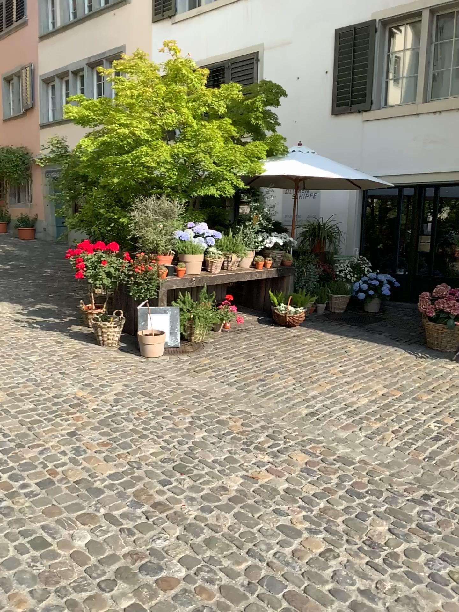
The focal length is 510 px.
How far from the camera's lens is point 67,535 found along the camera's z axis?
2291mm

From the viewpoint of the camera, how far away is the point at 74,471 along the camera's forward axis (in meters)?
2.84

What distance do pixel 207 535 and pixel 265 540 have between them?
0.27 m

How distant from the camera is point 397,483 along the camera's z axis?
9.73 ft

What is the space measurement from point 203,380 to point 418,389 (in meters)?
2.01

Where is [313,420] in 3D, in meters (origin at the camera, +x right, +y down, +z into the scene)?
(0.62, 0.87, 3.82)

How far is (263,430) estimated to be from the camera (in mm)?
3578

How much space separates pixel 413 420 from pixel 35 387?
3.00 metres

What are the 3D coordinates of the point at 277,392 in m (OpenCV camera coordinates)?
(0.41, 0.76, 4.42)

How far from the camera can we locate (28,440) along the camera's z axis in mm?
3184

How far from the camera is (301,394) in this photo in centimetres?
439

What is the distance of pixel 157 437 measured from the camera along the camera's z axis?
3.33 meters

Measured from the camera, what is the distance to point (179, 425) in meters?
3.55

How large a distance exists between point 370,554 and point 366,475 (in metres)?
0.75

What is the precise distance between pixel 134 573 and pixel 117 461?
950 mm

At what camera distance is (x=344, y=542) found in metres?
2.37

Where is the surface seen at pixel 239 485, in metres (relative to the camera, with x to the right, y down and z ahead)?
(0.05, 1.00, 2.81)
